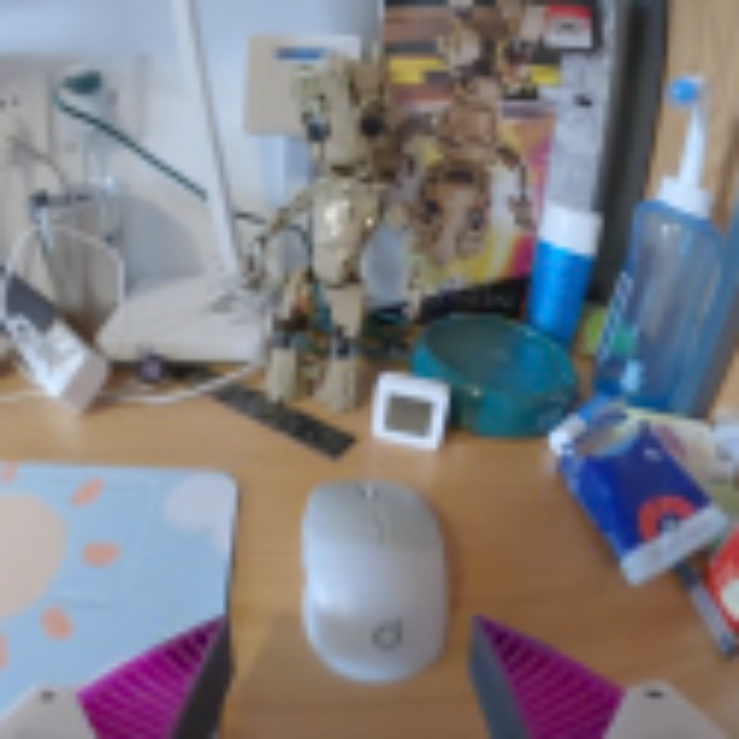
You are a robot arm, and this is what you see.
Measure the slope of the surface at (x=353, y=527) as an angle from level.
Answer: 8°
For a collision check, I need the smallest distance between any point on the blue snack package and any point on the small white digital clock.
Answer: 7.4 centimetres
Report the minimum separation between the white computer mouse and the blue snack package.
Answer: 9.9 centimetres
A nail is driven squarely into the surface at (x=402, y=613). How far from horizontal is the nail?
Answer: 58°
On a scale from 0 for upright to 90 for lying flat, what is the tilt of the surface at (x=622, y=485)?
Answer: 77°
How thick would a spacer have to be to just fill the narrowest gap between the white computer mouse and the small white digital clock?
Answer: 6.2 centimetres
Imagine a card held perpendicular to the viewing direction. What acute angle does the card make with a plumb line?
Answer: 31°
